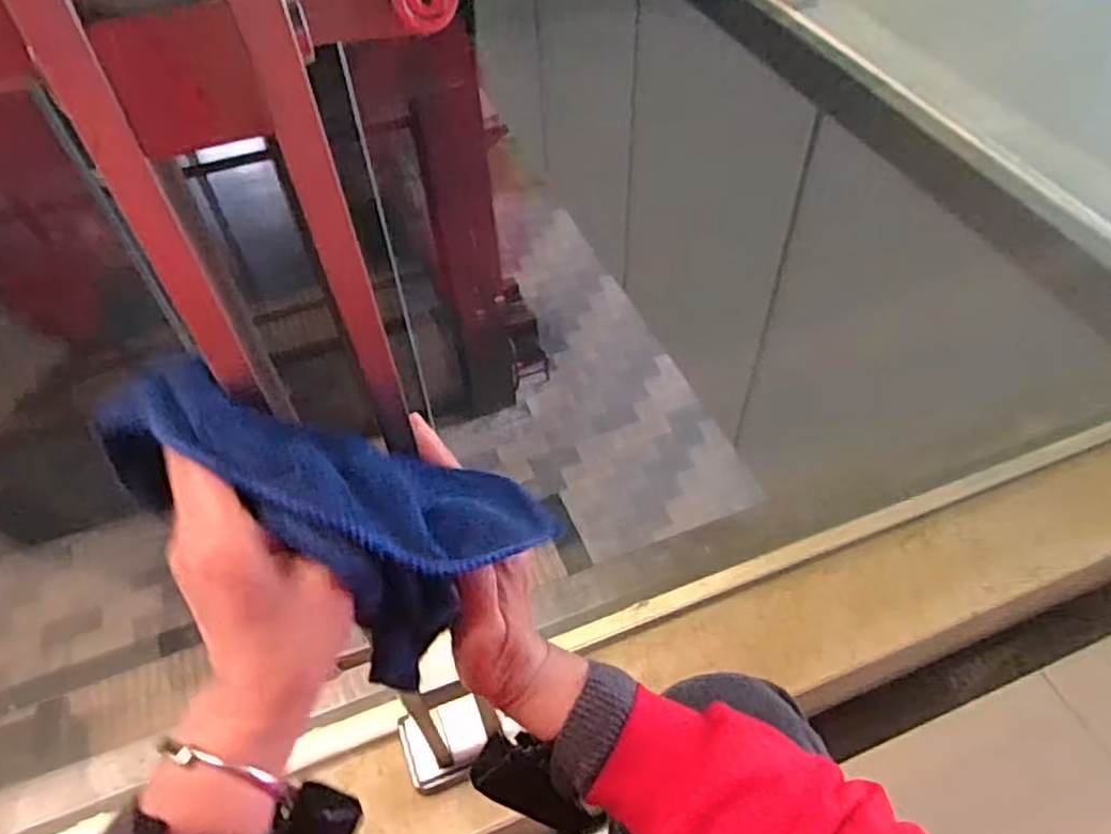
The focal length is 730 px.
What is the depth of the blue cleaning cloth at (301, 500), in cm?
33.8
